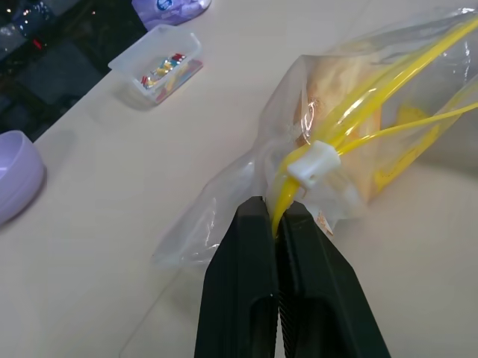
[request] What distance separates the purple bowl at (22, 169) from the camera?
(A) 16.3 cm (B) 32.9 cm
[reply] (B)
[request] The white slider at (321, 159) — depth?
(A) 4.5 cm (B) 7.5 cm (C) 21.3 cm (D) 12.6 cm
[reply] (B)
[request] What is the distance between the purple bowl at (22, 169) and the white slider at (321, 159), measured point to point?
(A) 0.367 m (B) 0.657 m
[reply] (A)
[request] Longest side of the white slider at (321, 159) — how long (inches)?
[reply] 0.5 in
